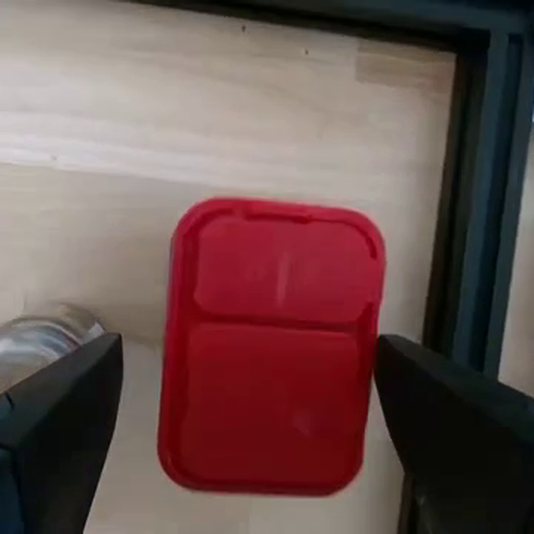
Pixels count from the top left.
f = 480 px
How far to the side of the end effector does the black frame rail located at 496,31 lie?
93 millimeters right, roughly.

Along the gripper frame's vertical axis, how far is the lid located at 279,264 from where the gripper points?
A correction of 20 millimeters up.

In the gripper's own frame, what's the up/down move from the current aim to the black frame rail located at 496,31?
75 millimeters up in the tool frame.

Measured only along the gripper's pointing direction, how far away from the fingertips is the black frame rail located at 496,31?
Around 91 millimeters forward.

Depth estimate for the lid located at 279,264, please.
I'd estimate 105 millimeters.

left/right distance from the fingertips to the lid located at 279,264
Looks like 6 millimeters right.

